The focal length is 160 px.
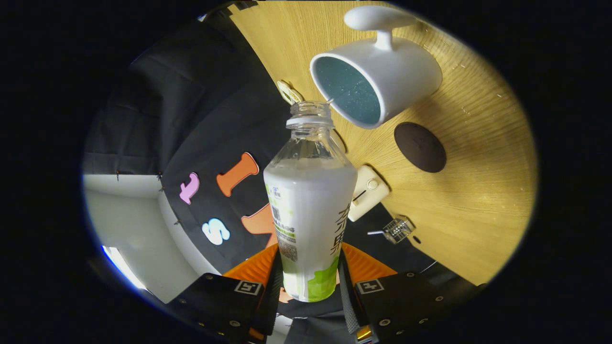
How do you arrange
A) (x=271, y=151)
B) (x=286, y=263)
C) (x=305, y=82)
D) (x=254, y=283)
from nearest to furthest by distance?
(x=254, y=283), (x=286, y=263), (x=305, y=82), (x=271, y=151)

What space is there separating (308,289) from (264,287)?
0.061 m

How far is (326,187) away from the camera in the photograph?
0.078 m

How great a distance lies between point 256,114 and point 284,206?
3.011 ft

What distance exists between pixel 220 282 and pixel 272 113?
910 mm

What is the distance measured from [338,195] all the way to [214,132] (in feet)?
3.597

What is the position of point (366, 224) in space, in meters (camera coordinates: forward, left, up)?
(0.699, -0.275, -0.258)

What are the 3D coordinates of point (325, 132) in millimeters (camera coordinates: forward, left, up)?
(95, -10, 34)

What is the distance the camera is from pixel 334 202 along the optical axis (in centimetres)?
8.4

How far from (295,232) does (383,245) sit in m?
0.795

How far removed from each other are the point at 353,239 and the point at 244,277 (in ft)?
2.418

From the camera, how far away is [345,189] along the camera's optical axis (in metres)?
0.085

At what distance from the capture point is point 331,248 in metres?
0.098

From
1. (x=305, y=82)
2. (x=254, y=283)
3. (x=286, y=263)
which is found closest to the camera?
(x=254, y=283)

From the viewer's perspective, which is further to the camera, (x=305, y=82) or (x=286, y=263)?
(x=305, y=82)

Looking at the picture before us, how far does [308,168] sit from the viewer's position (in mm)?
81

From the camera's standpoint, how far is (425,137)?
17.8 cm

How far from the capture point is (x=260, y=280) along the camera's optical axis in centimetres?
7.7

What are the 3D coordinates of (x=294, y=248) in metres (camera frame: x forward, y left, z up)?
(0.095, 0.011, -0.054)

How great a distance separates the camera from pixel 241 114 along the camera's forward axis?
33.24 inches

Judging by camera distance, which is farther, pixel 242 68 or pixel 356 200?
pixel 242 68

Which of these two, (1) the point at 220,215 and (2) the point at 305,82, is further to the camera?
(1) the point at 220,215

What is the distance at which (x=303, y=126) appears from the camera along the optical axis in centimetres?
9.1
